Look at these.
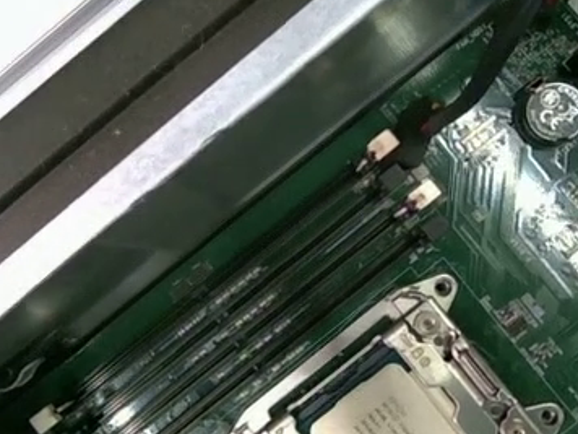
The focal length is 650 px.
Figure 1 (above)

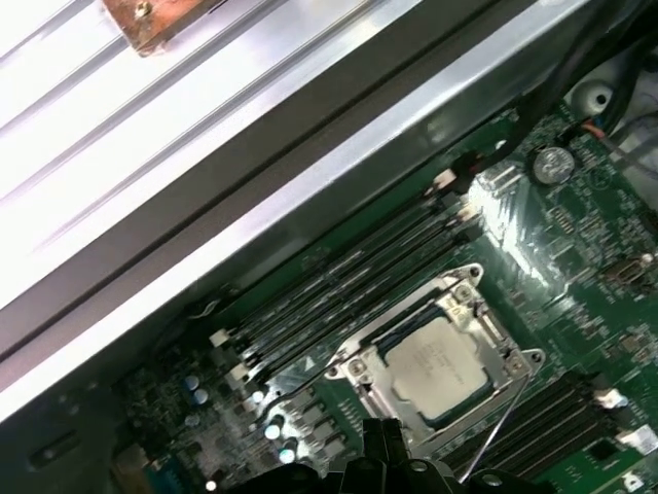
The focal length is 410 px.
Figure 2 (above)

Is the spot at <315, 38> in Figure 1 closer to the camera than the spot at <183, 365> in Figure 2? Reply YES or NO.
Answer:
YES
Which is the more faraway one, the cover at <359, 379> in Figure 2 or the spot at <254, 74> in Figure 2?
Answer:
The spot at <254, 74> in Figure 2
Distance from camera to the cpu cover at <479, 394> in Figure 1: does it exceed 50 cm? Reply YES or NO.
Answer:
NO
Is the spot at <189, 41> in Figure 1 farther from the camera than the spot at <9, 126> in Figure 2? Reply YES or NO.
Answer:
NO
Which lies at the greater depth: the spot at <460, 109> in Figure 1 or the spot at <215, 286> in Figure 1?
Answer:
The spot at <215, 286> in Figure 1
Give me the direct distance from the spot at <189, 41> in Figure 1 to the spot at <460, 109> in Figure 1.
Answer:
12.4 cm
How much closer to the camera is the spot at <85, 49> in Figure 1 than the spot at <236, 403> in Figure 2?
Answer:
15.0 cm
